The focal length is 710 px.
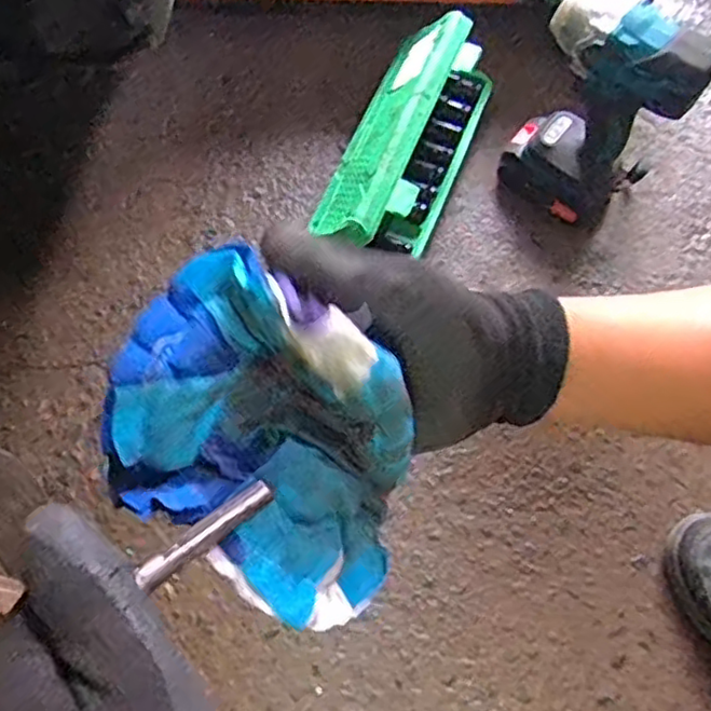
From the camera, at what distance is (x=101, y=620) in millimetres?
212

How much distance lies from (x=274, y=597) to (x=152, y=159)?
60.8cm

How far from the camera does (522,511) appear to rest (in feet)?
2.096

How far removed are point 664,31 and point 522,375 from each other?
37.8cm

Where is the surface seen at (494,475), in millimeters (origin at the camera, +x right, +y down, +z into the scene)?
(126, 106, 648)

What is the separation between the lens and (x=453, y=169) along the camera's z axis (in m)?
0.736

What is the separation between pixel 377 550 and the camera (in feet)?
1.037

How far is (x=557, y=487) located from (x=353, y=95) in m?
0.467

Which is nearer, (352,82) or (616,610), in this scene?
(616,610)

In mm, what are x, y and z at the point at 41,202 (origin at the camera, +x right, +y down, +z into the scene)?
(-321, -158, 717)

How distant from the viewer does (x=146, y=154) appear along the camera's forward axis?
0.755 metres

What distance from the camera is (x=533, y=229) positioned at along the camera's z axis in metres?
0.730

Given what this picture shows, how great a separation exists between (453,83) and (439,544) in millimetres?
473

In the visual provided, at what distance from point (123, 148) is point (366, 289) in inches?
23.41

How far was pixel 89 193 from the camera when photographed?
73.7 centimetres

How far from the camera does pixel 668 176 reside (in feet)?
2.451

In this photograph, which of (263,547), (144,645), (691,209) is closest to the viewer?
(144,645)

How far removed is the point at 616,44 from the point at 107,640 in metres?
0.528

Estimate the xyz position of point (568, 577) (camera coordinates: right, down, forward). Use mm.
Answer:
(183, 189, 623)

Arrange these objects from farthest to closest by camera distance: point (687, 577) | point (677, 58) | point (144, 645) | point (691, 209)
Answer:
point (691, 209), point (687, 577), point (677, 58), point (144, 645)

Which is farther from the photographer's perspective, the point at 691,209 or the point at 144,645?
the point at 691,209

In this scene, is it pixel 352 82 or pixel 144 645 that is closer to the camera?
pixel 144 645

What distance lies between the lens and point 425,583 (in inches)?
24.40
